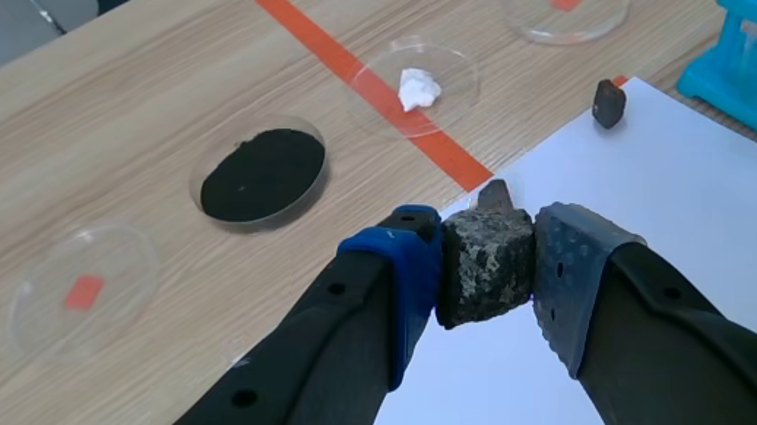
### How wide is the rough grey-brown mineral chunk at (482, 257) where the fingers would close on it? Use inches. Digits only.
0.9

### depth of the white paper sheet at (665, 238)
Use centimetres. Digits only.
30.0

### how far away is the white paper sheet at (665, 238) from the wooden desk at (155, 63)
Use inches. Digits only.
16.0

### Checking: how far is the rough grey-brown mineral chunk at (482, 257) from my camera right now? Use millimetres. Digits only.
137

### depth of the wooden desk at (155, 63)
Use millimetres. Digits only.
459

